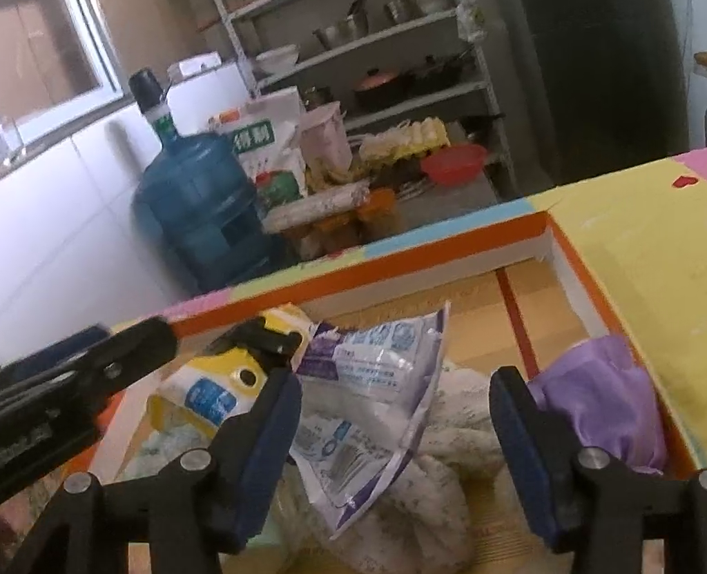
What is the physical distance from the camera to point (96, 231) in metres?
0.795

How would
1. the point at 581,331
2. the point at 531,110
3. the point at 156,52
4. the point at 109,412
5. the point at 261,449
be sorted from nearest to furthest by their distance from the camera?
the point at 261,449, the point at 581,331, the point at 109,412, the point at 156,52, the point at 531,110

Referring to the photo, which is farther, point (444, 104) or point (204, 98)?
point (444, 104)

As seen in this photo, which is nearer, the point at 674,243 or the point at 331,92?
the point at 674,243

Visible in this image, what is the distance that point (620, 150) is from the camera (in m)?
1.515

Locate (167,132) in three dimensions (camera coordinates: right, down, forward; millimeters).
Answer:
(-445, -352, 881)

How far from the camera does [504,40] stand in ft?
5.500

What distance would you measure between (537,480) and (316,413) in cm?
9.4

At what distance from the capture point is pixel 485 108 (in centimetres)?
175.2

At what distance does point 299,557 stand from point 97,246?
855mm

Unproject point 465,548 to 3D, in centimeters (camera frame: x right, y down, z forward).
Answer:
(3.2, 8.0, 10.7)

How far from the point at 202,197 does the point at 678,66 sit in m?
1.942

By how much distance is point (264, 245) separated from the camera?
1.025 m

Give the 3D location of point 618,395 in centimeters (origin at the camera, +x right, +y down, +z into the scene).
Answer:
(7.3, 3.2, 9.9)

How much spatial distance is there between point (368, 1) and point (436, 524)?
2141 mm

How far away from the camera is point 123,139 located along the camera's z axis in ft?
3.023

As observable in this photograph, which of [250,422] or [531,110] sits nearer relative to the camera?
[250,422]

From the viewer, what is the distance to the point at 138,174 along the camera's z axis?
0.960 metres

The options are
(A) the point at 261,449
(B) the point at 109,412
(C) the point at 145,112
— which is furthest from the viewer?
(C) the point at 145,112

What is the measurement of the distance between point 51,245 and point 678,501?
0.904 meters

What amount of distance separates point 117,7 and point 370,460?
1698 millimetres

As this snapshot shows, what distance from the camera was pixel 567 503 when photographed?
64mm

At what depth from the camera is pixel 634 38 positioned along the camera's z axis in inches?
48.14
